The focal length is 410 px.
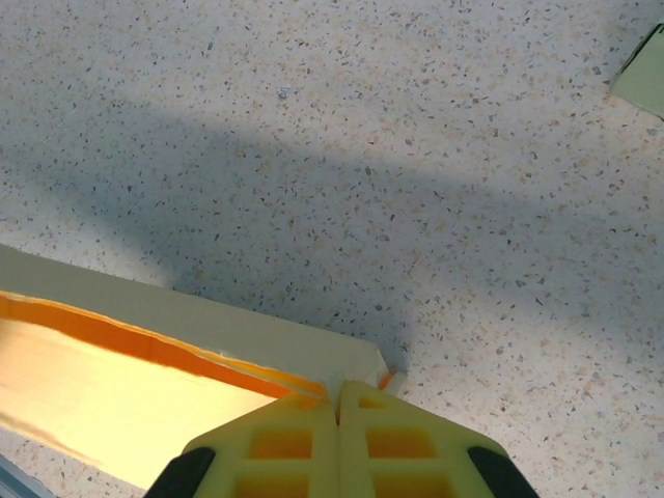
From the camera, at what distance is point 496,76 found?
21.3cm

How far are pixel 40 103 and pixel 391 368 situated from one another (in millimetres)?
304

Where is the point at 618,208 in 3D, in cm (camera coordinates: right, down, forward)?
(13.6, -2.2, 19.2)

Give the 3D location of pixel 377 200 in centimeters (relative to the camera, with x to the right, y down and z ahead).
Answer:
(2.4, -2.8, 22.1)

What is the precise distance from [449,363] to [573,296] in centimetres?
6.7

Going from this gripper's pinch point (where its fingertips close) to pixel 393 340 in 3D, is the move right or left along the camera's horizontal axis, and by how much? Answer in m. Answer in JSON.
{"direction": "right", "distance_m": 0.030}

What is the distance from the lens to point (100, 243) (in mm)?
262

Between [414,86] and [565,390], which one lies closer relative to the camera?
[565,390]

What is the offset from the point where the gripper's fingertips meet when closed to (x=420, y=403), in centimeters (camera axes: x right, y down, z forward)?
(4.2, 4.1, 11.1)

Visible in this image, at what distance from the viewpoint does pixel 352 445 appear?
0.06m

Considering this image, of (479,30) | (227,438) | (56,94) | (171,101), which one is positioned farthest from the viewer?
(56,94)

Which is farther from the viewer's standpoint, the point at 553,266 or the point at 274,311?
the point at 274,311

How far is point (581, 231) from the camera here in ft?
0.64

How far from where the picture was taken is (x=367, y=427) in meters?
0.07

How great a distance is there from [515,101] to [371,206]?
92 millimetres

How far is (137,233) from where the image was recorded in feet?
0.84

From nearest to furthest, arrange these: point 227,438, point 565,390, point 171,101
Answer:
point 227,438
point 565,390
point 171,101

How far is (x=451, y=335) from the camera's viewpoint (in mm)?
204

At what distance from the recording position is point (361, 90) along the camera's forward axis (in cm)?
23.0

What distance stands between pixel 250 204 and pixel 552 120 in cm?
16.8

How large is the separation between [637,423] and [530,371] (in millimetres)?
48

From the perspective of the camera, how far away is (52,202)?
10.86 inches

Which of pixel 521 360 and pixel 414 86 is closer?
pixel 521 360

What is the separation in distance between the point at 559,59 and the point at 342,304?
16.9 cm

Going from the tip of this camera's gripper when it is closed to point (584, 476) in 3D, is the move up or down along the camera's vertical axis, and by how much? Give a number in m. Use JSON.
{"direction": "down", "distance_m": 0.067}

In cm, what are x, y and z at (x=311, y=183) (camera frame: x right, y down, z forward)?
(-1.2, -4.0, 23.1)

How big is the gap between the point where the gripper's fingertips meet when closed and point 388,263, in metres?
0.13
